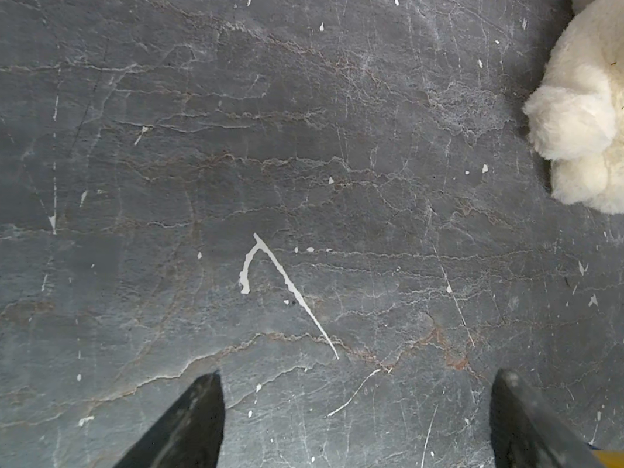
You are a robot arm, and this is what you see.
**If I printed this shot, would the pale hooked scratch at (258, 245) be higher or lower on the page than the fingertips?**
higher

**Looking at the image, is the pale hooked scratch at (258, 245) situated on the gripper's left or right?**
left

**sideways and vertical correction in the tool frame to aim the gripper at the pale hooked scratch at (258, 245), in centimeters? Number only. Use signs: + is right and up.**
[-4.6, -2.1]

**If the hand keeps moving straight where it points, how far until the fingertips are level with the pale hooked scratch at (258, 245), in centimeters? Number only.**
8.8

